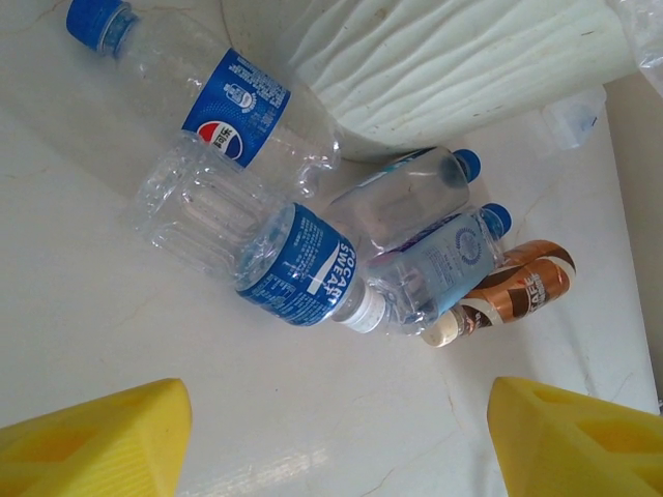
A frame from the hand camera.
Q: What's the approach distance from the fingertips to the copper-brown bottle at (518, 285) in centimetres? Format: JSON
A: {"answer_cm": 22.5}
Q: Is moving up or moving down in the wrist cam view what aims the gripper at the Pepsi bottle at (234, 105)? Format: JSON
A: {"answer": "up"}
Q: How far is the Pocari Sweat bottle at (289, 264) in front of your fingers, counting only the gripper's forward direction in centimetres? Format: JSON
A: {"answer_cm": 12.0}
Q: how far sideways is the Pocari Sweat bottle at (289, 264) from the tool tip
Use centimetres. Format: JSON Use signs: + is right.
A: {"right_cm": -2.5}
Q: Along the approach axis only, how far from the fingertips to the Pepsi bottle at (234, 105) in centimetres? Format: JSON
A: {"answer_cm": 15.8}
